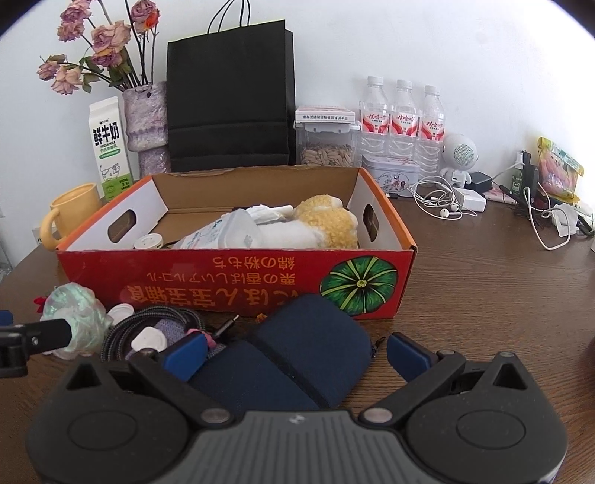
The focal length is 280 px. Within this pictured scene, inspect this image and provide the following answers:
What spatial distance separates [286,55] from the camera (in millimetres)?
375

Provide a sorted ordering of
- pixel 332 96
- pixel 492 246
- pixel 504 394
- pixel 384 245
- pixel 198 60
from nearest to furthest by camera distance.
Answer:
pixel 504 394 → pixel 384 245 → pixel 492 246 → pixel 198 60 → pixel 332 96

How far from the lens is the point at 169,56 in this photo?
1.261 feet

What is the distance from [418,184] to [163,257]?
502 millimetres

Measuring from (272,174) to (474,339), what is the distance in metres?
0.33

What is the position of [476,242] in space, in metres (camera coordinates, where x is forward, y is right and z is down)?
(0.343, 0.258, -0.038)

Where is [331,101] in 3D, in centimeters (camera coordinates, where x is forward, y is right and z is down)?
(50.9, 7.0, -35.4)

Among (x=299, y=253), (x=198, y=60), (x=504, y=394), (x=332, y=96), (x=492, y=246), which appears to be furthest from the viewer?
(x=332, y=96)

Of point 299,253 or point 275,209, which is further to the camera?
point 275,209

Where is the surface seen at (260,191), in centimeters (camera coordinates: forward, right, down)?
(39.3, -5.6, -11.3)

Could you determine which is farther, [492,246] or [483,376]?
[492,246]

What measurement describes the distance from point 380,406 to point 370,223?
0.26m

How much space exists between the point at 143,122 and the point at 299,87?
33.6 centimetres

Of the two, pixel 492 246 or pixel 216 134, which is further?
pixel 216 134

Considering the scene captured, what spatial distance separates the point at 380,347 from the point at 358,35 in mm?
589

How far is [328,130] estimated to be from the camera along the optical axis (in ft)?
1.41

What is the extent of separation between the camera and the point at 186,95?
43.2cm

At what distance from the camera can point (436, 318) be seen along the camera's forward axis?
8.95 inches

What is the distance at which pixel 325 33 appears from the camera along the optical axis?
0.42 m

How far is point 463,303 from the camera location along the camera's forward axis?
0.794 ft

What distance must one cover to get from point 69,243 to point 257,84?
397mm

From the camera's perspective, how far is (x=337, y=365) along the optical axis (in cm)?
15.9

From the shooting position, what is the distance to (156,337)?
190 mm
